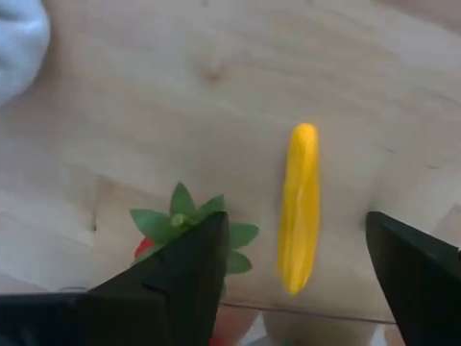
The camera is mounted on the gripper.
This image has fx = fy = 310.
**Question:** For the next grasp on the cloth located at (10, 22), shift left or shift right?
**Answer:** left

**Question:** Work out how much the end effector should move sideways and vertically to point at the yellow banana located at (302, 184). Answer in inches.
**Answer:** left: 0.1 / up: 0.7

**Question:** What's the depth of the cloth in this frame? Answer in inches.
**Answer:** 3.4

